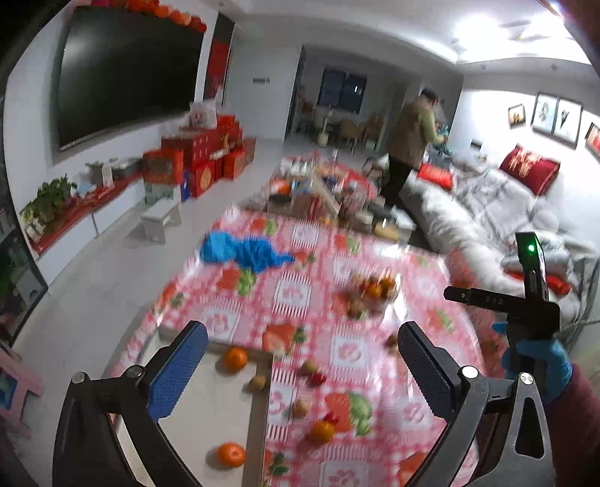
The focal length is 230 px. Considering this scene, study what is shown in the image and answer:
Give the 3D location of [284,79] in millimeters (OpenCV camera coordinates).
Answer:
(-347, -3452, 3535)

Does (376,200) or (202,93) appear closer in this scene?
(376,200)

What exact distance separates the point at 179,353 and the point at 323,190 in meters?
0.871

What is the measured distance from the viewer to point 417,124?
4.941ft

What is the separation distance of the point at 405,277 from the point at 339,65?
5836mm

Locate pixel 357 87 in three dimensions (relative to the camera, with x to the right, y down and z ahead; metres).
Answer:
(1.326, -4.092, 4.387)

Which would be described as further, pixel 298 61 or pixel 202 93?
pixel 298 61

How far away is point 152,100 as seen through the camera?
1499 millimetres

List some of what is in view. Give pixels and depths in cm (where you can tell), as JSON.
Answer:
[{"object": "clear bowl", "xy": [392, 300]}, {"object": "blue glove", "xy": [558, 368]}, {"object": "tabletop", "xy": [413, 270], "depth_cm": 65.0}, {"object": "grey sofa", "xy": [484, 210], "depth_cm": 158.2}]

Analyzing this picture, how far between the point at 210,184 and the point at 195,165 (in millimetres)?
304

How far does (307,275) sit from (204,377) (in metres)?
0.331

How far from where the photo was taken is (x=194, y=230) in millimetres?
1510

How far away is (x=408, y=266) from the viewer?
2.164 ft

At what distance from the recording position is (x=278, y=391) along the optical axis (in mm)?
322

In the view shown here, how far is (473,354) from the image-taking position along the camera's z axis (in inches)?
16.41

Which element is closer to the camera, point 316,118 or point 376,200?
point 376,200

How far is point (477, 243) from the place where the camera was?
1.132 metres

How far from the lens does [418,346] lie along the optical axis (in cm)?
8.5
